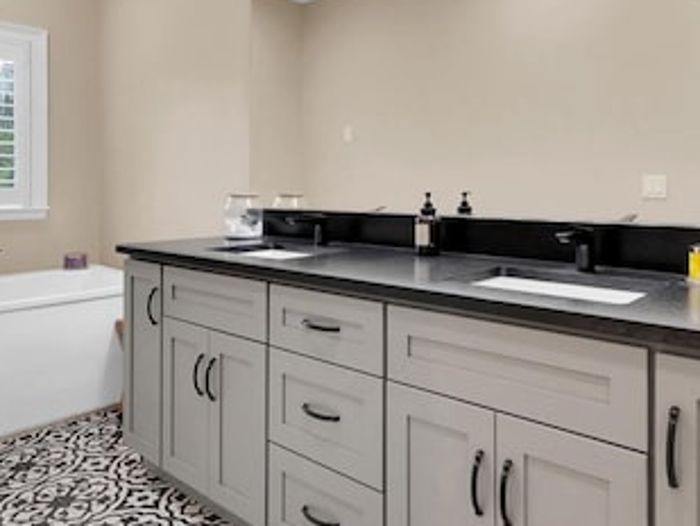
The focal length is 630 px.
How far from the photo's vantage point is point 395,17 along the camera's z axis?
233 centimetres

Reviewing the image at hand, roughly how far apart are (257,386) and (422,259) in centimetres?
66

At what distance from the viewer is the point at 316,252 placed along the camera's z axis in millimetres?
2422

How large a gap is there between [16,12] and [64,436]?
255 cm

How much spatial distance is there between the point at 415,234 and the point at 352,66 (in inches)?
29.9

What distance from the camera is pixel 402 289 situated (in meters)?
1.54

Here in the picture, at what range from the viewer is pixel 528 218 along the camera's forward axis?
201cm

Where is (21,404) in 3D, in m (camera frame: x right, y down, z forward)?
(-1.48, 0.62, 3.12)

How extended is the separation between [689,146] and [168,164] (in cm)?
287

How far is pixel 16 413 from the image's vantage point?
3.11 m

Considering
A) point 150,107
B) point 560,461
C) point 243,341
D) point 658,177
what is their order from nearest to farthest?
point 560,461
point 658,177
point 243,341
point 150,107

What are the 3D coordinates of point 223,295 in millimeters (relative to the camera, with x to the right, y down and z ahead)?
(-403, 94, 2124)

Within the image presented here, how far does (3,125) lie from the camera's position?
155 inches

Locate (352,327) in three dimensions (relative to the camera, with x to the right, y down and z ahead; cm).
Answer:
(1, 16, 170)

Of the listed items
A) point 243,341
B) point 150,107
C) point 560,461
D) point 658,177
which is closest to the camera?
point 560,461

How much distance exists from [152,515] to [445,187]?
154 cm

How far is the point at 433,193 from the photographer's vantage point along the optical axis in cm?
227

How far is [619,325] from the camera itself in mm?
1161

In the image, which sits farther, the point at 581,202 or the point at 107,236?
the point at 107,236

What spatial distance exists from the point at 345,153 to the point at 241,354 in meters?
0.95

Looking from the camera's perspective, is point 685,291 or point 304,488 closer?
point 685,291

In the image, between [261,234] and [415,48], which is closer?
[415,48]

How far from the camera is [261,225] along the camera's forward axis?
286 centimetres
